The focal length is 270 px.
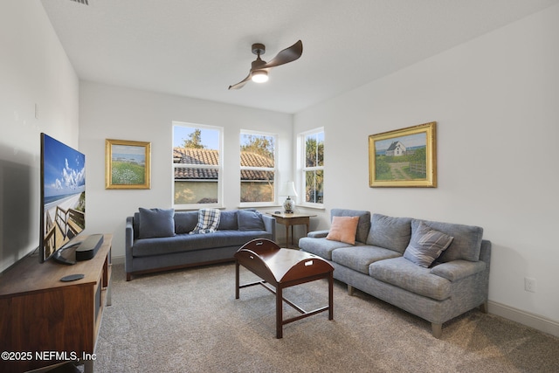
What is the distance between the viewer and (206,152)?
489 centimetres

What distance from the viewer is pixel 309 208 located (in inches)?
202

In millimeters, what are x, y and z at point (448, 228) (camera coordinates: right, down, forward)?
(1675, 416, 2695)

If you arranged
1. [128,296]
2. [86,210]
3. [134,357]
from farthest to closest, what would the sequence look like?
[86,210], [128,296], [134,357]

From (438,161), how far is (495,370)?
1978mm

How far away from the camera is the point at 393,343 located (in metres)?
2.07

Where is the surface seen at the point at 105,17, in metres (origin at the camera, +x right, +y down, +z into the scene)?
(-1.54, -1.50, 2.41)

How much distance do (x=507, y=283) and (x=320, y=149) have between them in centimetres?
330

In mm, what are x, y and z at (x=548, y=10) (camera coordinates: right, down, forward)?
(2213, -1454, 2240)

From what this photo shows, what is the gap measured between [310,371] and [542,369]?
1535 millimetres

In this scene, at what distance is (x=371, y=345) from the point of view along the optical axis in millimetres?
2047

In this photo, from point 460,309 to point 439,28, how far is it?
8.31ft

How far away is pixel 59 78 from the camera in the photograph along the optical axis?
2844 mm

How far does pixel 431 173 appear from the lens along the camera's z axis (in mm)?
3059

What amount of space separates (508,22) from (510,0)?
14.1 inches

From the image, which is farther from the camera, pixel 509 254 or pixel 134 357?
pixel 509 254

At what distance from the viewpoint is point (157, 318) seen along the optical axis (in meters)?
2.46

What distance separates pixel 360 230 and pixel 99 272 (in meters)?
2.96

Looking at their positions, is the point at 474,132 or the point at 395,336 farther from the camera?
the point at 474,132

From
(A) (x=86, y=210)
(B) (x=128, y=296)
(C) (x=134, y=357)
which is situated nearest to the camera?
(C) (x=134, y=357)

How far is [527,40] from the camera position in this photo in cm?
237

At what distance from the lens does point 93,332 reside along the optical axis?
144 centimetres

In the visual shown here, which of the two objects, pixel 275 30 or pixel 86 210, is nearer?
pixel 275 30
